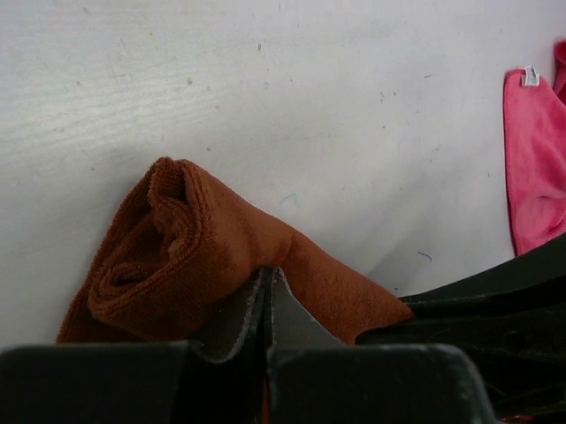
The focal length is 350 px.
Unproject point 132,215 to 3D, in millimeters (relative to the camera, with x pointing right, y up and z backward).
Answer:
(-60, 0, -131)

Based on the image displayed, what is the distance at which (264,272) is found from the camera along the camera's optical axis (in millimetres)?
134

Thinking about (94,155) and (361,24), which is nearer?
(94,155)

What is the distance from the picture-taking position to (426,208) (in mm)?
282

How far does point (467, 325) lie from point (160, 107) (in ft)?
0.562

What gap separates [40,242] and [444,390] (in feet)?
0.458

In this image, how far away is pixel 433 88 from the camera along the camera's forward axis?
278 millimetres

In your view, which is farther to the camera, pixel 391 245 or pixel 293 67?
pixel 391 245

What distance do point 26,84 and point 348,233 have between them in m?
0.178

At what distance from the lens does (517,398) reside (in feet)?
0.516

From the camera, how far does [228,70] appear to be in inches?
6.51

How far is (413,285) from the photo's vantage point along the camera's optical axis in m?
0.279

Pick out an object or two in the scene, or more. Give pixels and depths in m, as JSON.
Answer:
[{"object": "pink towel", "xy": [535, 169], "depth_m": 0.419}, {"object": "rust-brown towel", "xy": [169, 252], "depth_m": 0.111}]

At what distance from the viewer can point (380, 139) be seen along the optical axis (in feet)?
0.787

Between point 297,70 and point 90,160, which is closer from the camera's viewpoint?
point 90,160

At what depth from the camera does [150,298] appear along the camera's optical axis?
0.348ft

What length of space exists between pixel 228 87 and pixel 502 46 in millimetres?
333

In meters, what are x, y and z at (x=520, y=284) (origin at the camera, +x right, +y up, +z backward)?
(0.105, -0.032, -0.155)
